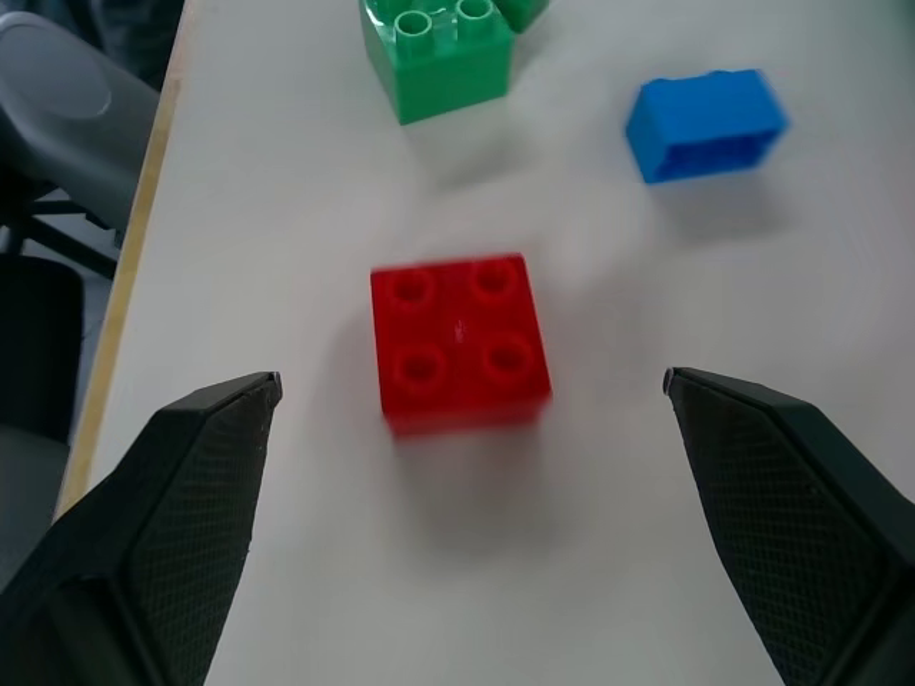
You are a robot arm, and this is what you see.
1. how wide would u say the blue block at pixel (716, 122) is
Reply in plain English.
The blue block at pixel (716, 122): about 0.024 metres.
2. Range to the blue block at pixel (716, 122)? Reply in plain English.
0.138 metres, roughly.
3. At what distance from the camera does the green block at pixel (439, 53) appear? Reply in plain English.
0.142 metres from the camera.
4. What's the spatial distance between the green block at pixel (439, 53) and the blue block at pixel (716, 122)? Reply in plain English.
approx 0.071 metres
